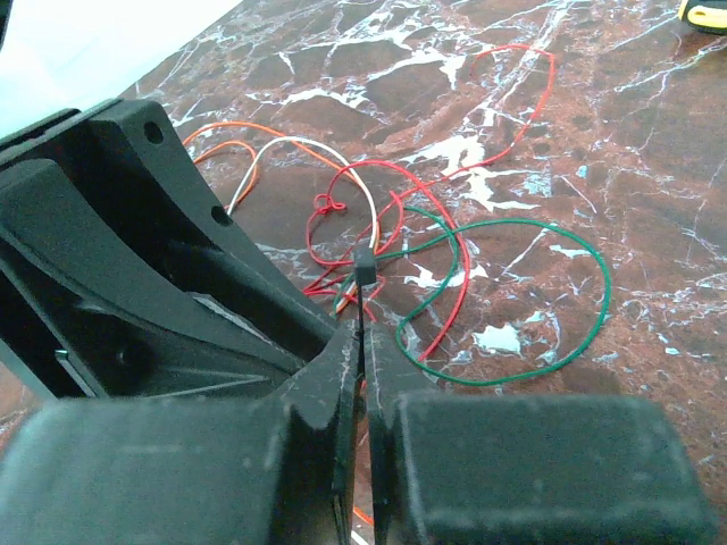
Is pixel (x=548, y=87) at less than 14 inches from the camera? Yes.
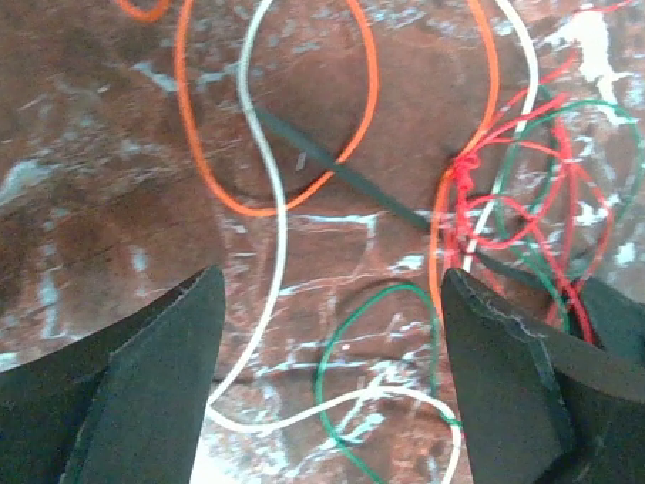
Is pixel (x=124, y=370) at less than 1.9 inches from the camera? No.
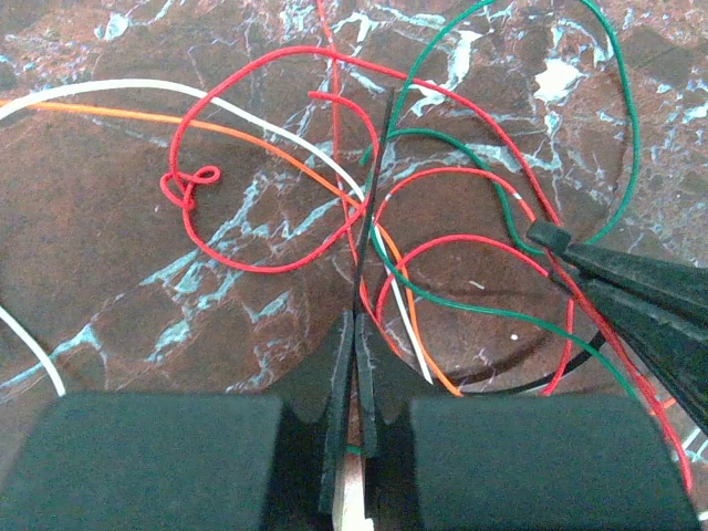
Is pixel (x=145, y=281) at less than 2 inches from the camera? No.
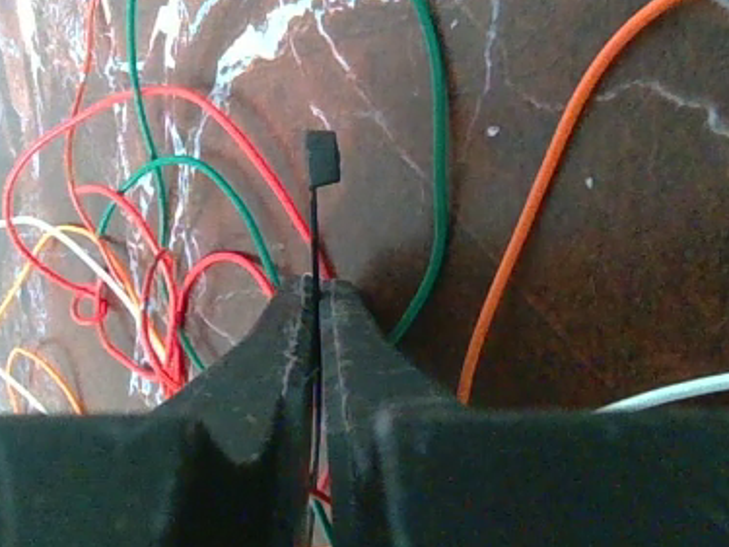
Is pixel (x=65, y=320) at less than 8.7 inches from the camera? No.
